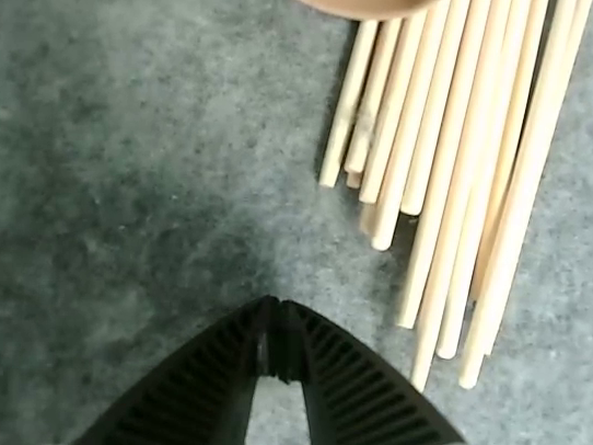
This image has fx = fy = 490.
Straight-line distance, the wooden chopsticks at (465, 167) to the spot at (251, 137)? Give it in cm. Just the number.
6.4
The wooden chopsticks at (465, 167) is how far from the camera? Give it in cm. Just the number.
14.5
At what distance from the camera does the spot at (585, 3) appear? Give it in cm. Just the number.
16.2
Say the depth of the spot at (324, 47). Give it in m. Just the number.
0.146
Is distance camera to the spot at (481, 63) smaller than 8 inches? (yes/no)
Yes
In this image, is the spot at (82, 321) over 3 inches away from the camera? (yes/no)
Yes
